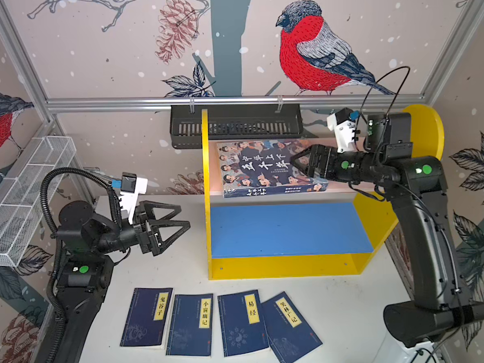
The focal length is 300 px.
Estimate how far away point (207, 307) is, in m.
0.905
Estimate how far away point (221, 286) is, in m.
0.971
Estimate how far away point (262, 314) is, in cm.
87.7
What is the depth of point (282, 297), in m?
0.926
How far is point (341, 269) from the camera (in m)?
0.990
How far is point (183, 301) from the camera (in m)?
0.926
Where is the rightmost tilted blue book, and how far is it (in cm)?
(288, 332), 85.8 cm
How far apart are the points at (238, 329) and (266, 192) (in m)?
0.432
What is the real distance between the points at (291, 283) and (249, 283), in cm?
13.7
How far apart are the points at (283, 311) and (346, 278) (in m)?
0.258
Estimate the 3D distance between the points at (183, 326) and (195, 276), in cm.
17.4
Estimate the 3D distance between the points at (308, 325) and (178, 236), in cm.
53.2
